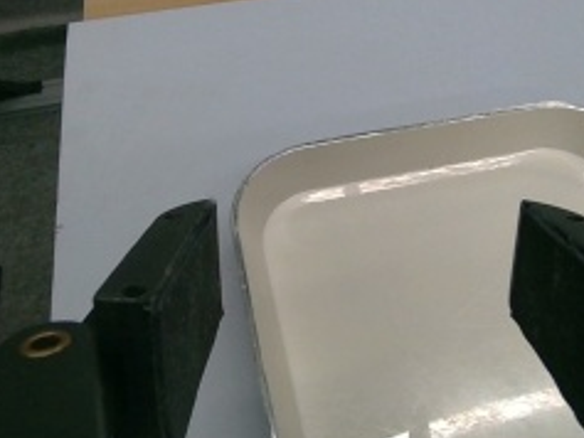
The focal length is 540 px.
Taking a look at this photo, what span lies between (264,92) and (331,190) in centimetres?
6.3

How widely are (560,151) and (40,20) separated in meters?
1.360

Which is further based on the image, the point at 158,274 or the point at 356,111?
the point at 356,111

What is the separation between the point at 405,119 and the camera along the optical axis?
22.2 cm

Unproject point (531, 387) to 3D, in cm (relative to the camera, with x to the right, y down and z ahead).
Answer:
(7.0, 4.9, 15.4)

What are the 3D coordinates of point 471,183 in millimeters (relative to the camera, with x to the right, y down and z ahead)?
(68, -14, 199)

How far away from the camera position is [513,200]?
0.194 meters

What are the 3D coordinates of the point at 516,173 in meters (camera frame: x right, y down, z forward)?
(0.086, -0.018, 0.201)

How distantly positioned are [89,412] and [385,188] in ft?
0.513

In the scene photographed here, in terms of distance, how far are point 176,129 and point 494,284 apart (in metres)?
0.137

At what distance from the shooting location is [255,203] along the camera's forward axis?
18.4 centimetres

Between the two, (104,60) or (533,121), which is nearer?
(533,121)

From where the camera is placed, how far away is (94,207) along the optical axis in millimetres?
200

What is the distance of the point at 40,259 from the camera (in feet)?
3.060

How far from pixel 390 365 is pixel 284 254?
0.166 ft

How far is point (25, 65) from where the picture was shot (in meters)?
1.219

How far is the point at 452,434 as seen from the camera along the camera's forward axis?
0.485 ft

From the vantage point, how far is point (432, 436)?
14.8 centimetres

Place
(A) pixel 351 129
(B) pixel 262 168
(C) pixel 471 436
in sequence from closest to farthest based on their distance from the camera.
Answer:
1. (C) pixel 471 436
2. (B) pixel 262 168
3. (A) pixel 351 129

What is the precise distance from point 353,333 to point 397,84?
0.393ft

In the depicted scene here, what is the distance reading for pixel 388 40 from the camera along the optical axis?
9.90 inches

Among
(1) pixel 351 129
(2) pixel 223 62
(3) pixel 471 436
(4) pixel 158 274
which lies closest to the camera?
(4) pixel 158 274

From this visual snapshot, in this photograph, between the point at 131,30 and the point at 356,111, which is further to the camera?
the point at 131,30
